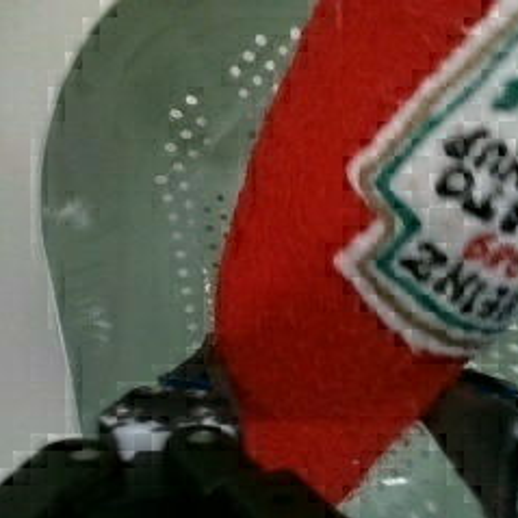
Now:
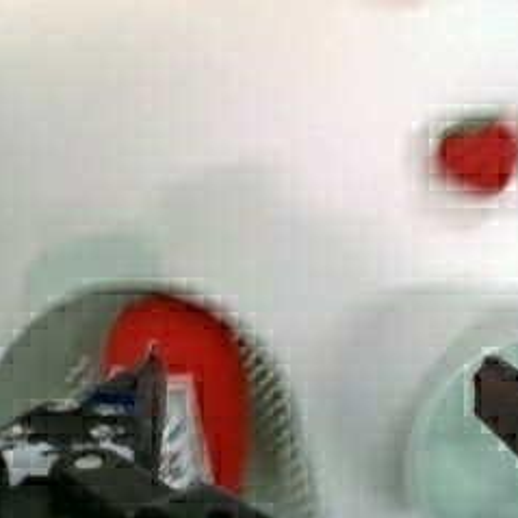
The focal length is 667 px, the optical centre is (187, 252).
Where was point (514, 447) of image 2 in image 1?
on the gripper
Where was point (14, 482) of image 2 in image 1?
on the gripper
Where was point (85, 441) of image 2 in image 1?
on the gripper
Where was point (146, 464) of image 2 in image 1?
on the gripper
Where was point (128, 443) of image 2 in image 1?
on the gripper
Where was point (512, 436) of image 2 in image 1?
on the gripper
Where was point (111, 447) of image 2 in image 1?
on the gripper
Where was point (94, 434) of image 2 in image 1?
on the gripper
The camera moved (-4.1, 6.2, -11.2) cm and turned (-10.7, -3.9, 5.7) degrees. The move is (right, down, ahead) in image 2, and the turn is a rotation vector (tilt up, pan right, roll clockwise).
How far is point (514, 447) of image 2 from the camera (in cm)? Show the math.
Same point in image 1: it moves with the camera, so can't triangulate
Depth ≈ 15.3 cm
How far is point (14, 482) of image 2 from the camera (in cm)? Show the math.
Same point in image 1: it moves with the camera, so can't triangulate
Depth ≈ 10.4 cm
